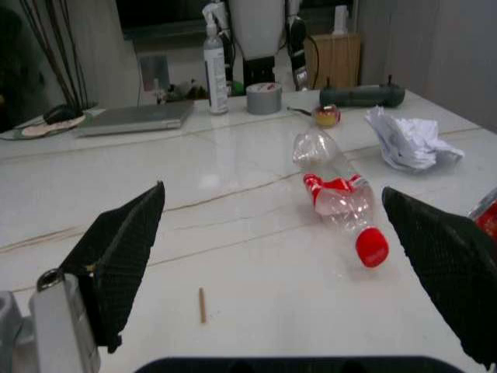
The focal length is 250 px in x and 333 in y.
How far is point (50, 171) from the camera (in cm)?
53.5
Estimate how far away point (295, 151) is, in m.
0.42
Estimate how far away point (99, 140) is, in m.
0.66
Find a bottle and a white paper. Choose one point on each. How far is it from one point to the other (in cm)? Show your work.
Bottle: pixel (338, 194), depth ≈ 31.8 cm
White paper: pixel (411, 139), depth ≈ 40.3 cm
Gap in the image plane ≈ 16.6 cm
Depth gap = 40.3 - 31.8 = 8.5 cm
Total distance = √(gap in the image plane² + depth gap²) = √(16.6² + 8.5²) = 18.6 cm
